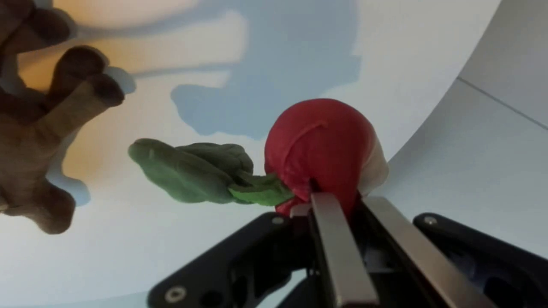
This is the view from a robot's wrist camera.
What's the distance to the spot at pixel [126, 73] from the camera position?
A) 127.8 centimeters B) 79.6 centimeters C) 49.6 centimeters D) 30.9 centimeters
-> D
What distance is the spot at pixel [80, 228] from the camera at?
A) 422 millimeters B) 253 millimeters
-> A
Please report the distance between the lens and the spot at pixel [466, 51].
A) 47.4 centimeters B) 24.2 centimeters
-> A
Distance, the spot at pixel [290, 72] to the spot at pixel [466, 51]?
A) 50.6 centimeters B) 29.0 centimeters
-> B
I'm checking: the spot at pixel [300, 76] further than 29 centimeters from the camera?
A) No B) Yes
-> B
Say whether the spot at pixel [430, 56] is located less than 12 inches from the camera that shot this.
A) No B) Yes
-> A
